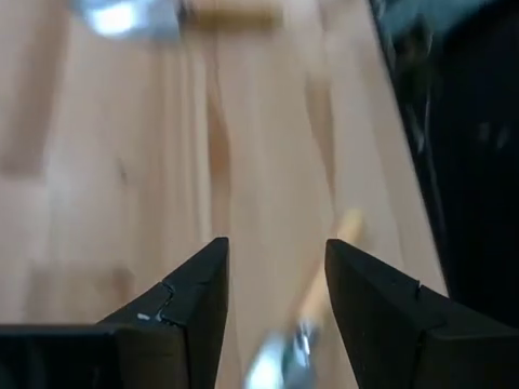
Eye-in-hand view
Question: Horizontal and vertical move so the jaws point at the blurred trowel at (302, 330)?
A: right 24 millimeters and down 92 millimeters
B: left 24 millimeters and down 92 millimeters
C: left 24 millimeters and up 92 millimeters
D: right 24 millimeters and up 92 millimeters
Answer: A

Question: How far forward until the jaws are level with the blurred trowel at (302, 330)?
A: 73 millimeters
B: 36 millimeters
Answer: A

